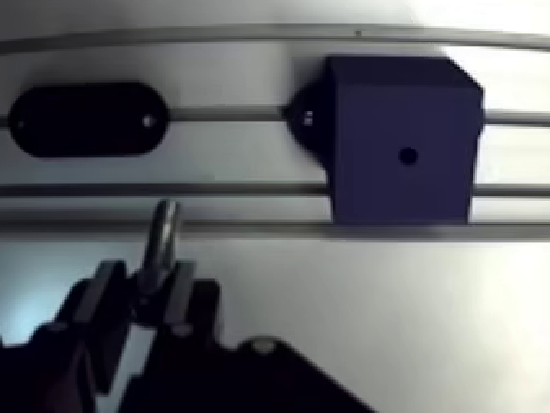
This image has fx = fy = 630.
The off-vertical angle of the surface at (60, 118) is 62°.
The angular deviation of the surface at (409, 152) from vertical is 89°.
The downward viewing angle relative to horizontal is 66°.
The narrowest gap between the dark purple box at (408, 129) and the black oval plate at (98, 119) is 98 millimeters.
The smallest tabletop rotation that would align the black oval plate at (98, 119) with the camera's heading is 89°.
